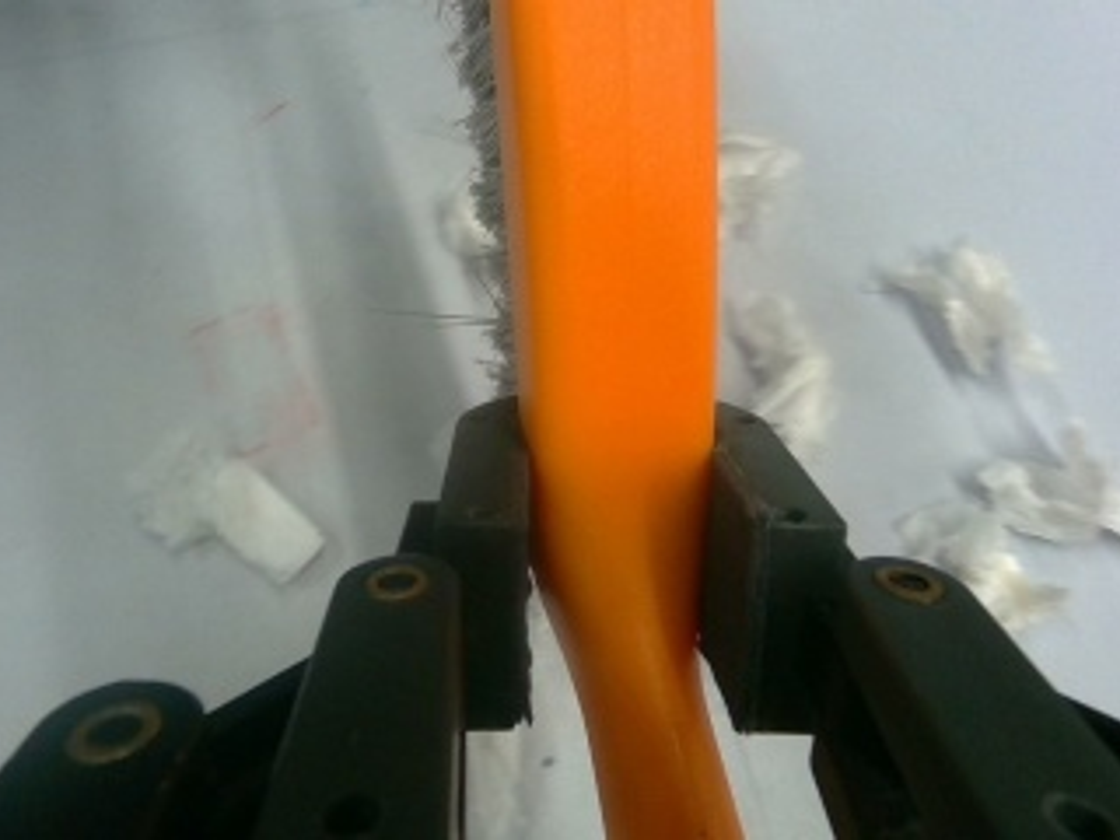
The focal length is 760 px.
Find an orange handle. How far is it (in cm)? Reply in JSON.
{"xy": [603, 64], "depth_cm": 7.9}
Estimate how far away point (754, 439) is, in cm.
9.4
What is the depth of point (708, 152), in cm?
8.2
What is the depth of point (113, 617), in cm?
19.5
